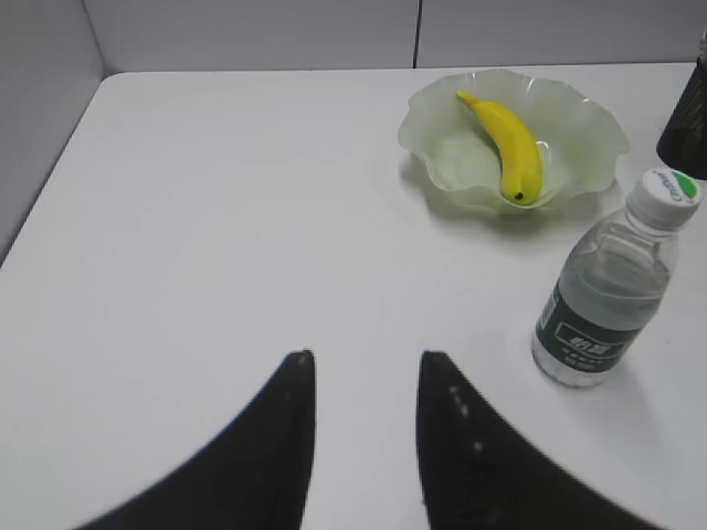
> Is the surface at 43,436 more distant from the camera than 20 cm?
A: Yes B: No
A
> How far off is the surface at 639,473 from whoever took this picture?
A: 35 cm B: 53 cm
A
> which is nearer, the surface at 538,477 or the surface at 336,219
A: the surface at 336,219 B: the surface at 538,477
B
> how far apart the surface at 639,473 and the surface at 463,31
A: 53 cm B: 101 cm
A
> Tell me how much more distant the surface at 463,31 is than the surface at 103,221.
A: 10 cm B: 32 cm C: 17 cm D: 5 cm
C
